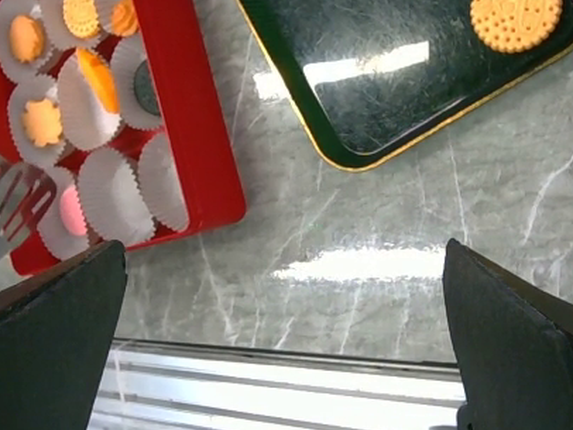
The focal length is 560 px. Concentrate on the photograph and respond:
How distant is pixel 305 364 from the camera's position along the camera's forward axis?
417 mm

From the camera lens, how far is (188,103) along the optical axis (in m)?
0.386

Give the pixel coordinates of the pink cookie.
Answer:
[74, 216]

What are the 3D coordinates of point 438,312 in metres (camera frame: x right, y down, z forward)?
(0.099, 0.063, 0.362)

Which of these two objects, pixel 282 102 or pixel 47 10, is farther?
pixel 47 10

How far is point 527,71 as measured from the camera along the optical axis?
0.988 feet

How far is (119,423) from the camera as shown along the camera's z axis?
0.521 m

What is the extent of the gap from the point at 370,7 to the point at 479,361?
0.929ft

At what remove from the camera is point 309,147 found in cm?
38.9

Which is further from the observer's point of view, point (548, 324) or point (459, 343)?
point (459, 343)

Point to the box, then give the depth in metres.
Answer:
[198,78], 0.402 metres

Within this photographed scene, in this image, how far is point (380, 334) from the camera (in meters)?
0.384

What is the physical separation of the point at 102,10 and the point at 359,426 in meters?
0.368

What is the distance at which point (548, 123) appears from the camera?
31.3 cm

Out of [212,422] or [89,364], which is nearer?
[89,364]

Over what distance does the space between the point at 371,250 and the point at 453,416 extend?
12.1cm

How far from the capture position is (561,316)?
0.092 metres

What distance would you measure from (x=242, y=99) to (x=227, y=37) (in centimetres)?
4.8

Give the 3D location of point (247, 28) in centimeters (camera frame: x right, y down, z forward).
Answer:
(-2.8, -13.6, 39.8)
